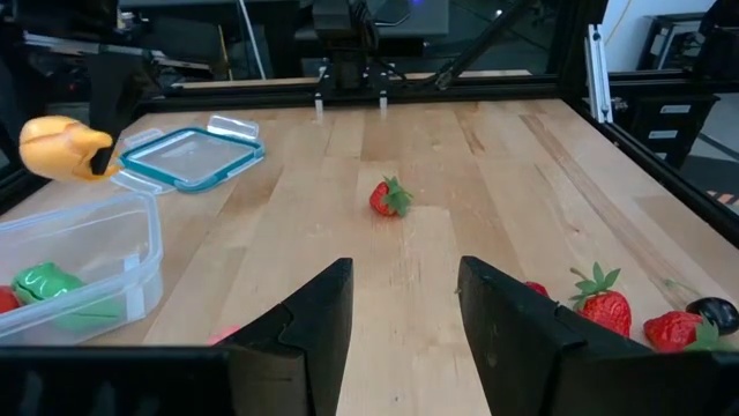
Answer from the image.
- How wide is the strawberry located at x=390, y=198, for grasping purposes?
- about 3.9 cm
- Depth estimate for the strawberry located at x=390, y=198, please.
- about 35.7 cm
